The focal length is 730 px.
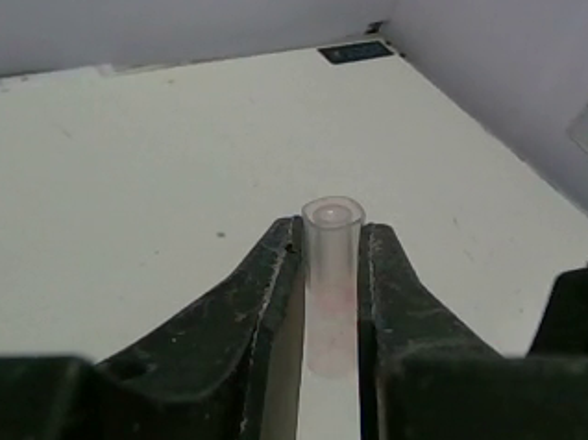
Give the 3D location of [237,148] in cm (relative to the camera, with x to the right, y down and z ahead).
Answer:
(-5.1, -6.7, 68.0)

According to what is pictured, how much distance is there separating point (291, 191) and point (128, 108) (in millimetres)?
170

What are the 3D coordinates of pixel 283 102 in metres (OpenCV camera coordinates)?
(-0.010, -0.123, 0.755)

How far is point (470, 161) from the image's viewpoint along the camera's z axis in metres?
0.78

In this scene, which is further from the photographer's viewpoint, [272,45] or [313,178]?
[272,45]

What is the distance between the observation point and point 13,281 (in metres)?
0.51

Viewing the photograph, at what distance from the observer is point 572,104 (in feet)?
2.64

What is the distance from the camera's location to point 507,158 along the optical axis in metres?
0.80

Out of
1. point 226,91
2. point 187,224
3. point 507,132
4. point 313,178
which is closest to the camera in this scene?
point 187,224

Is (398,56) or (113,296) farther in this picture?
(398,56)

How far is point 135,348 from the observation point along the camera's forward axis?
88 mm

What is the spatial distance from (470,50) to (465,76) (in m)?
0.03

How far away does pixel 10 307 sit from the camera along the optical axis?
1.631 feet

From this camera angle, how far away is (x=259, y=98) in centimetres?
74.8

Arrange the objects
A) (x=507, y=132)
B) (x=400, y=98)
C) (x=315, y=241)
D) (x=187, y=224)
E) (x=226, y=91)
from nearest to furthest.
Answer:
1. (x=315, y=241)
2. (x=187, y=224)
3. (x=226, y=91)
4. (x=400, y=98)
5. (x=507, y=132)

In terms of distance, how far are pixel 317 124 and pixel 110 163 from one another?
0.728 feet

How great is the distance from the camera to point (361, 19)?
3.085 ft

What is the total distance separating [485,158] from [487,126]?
12.5 cm

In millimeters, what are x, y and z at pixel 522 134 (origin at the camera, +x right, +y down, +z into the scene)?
(280, -105, 866)

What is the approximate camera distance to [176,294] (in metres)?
0.54

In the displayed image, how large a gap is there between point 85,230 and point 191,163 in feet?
0.40

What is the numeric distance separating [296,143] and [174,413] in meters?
0.67
